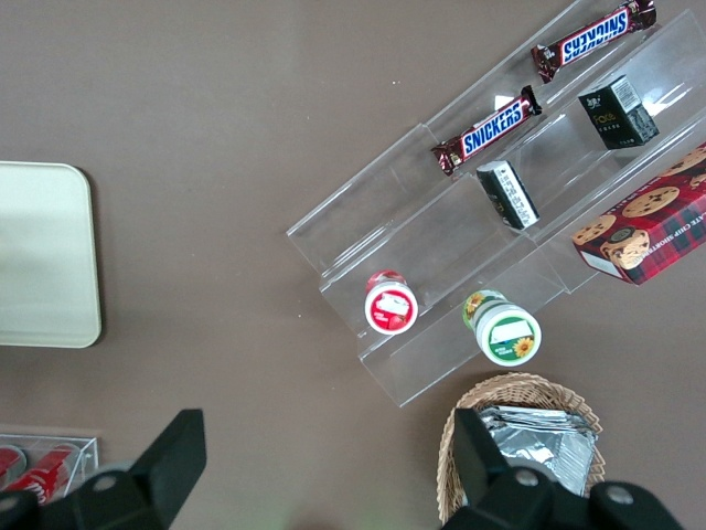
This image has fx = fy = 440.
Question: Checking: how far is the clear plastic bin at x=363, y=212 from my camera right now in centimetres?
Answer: 58.9

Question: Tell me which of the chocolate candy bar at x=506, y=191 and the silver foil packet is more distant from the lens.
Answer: silver foil packet

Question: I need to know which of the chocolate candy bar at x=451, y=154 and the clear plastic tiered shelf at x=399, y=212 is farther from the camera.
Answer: clear plastic tiered shelf

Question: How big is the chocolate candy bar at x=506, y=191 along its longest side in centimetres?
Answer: 7.6

